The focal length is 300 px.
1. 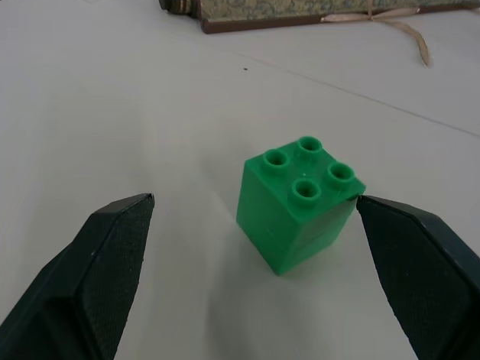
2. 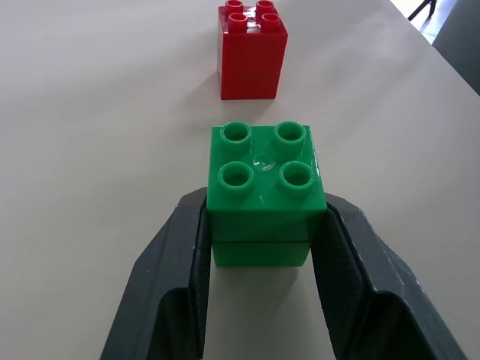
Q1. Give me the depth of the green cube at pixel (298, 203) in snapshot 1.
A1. Somewhere near 9 cm.

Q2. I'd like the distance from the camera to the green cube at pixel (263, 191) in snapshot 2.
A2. The camera is 8 cm from the green cube at pixel (263, 191) in snapshot 2.

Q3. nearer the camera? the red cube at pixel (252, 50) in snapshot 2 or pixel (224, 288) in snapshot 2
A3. That's pixel (224, 288) in snapshot 2.

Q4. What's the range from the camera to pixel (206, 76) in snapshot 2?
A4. Looks like 17 cm.

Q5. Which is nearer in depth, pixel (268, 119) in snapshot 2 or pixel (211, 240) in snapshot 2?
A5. Pixel (211, 240) in snapshot 2, I think.

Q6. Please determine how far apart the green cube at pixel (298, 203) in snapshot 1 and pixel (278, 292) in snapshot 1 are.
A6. About 4 cm.

